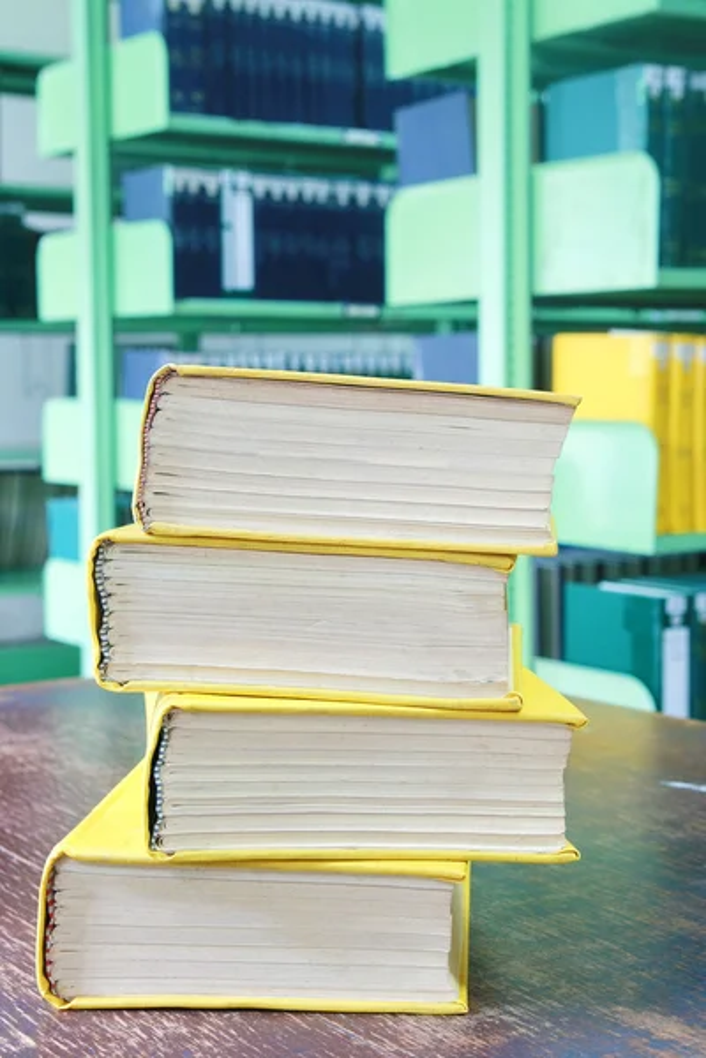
If I'm looking through this camera, how far away is the book spine at x=675, y=168? (in feet) Reply in plain English.
Answer:
10.8 feet.
Distance of point x=223, y=517 relative to the book spine at x=675, y=168? (in feet) Reply in plain English.
Answer:
I get 6.2 feet.
distance camera point x=438, y=589
(in feet) Reply in plain English.
Answer:
About 5.0 feet from the camera.
Could you tell me how far apart point x=703, y=163 and point x=438, y=589 really are? (in feet) Reply in plain English.
Answer:
Close to 6.3 feet.
